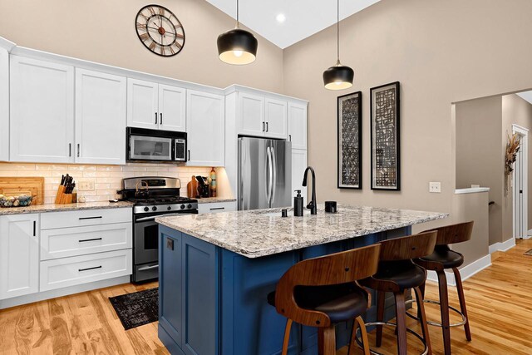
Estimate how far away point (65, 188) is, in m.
3.465
